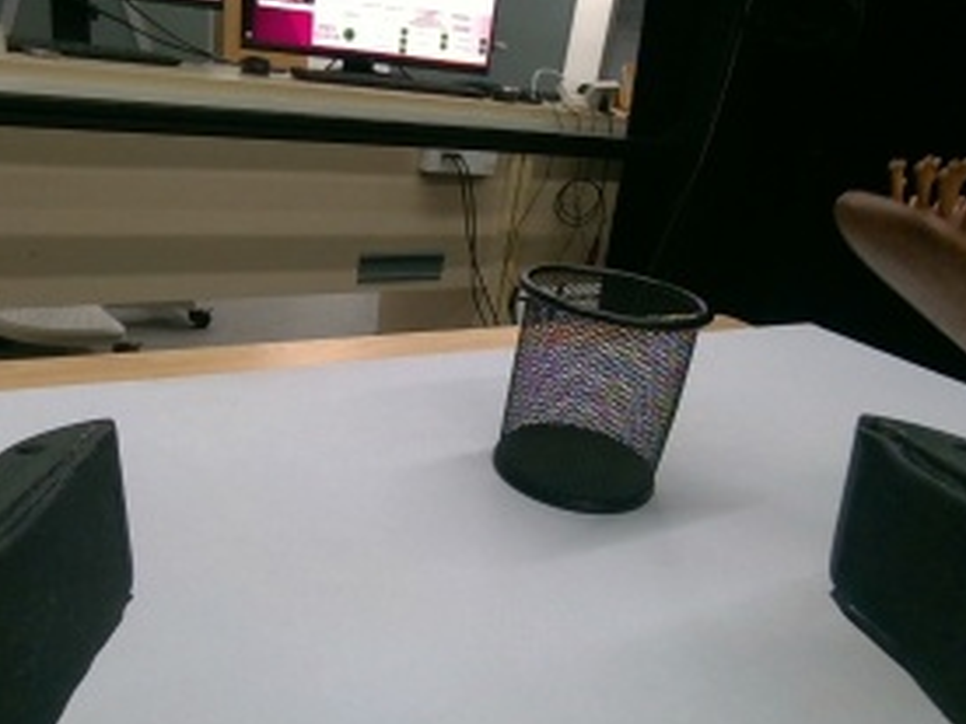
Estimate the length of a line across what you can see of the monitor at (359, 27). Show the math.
Actual span ≈ 58.9 cm
Opposite edges: (243, 27), (491, 27)
Span in pixels = 491 - 243 = 248 px
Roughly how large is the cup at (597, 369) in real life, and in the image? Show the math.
Actual span ≈ 12.4 cm
Opposite edges: (564, 504), (622, 273)
Span in pixels = √((622 - 564)² + (504 - 273)²) = 238 px
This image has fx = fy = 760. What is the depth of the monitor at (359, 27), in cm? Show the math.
Depth = focal length · actual span / span in pixels = 760 · 58.9 / 248 = 180.5 cm
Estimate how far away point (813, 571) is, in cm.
33.7
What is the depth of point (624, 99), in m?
1.77
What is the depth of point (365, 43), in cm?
174.3
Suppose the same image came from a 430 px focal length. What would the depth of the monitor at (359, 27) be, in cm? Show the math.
Depth = focal length · actual span / span in pixels = 430 · 58.9 / 248 = 102.1 cm
